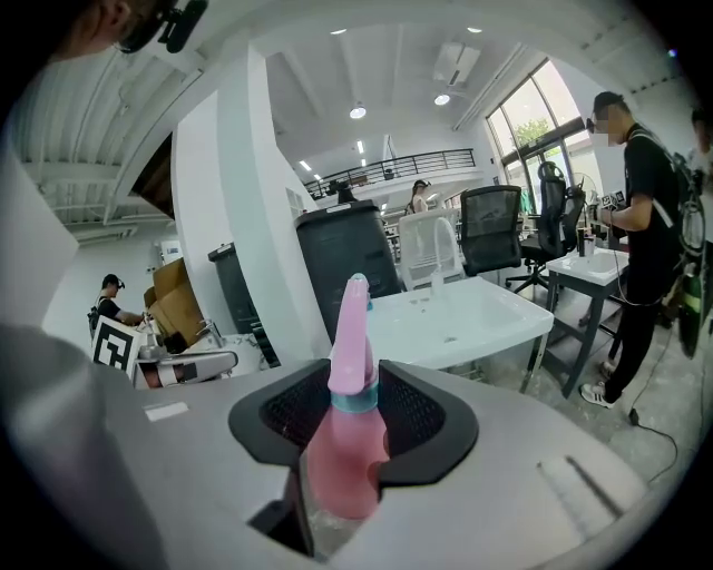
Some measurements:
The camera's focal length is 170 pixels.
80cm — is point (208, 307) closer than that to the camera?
No
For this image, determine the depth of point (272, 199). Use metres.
Approximately 0.653m
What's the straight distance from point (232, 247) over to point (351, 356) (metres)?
Approximately 1.198m
